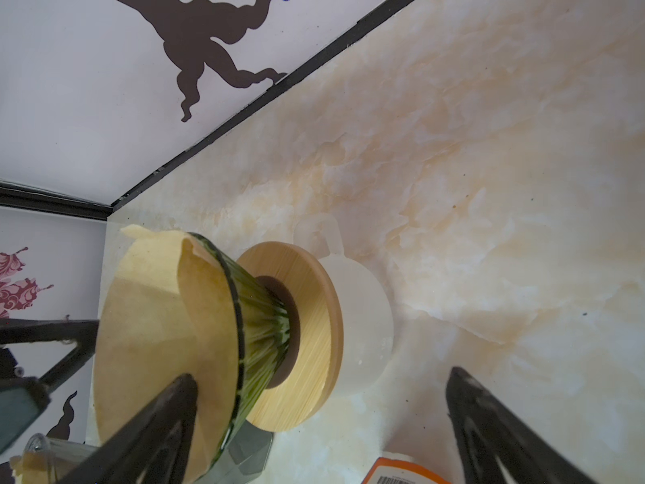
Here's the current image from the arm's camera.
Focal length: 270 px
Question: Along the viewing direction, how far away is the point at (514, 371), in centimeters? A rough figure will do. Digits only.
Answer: 17

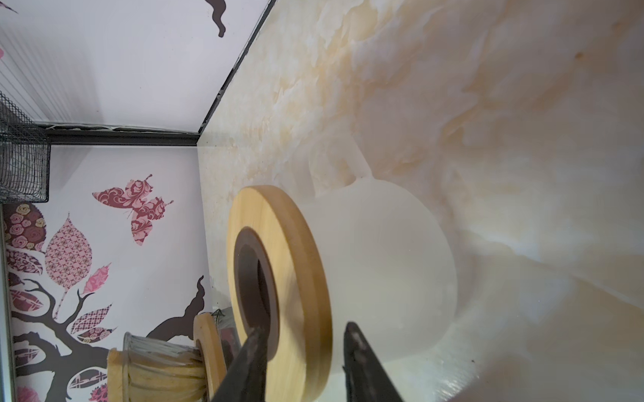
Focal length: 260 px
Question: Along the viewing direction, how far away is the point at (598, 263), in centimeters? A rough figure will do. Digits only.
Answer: 10

